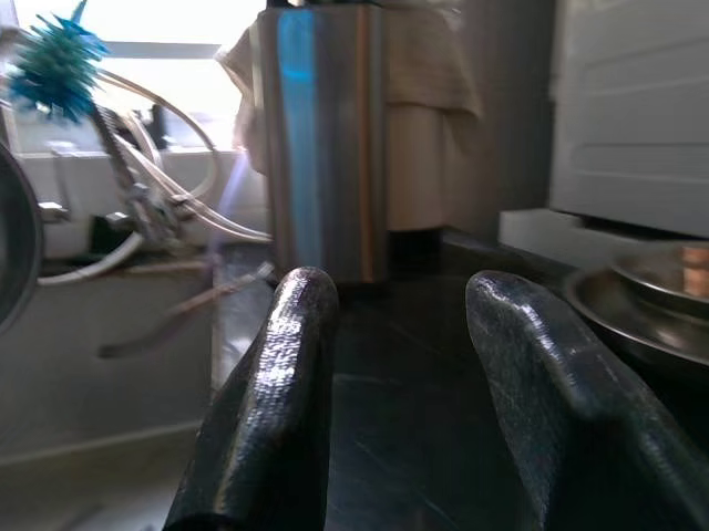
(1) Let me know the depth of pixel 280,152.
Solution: 37.6 cm or so.
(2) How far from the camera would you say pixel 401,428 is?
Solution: Close to 22.1 cm.
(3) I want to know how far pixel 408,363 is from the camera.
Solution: It's 28.4 cm away.
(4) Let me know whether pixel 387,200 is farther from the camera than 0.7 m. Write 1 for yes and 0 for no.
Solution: 0
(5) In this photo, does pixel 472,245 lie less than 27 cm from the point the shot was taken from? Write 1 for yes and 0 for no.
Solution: 0
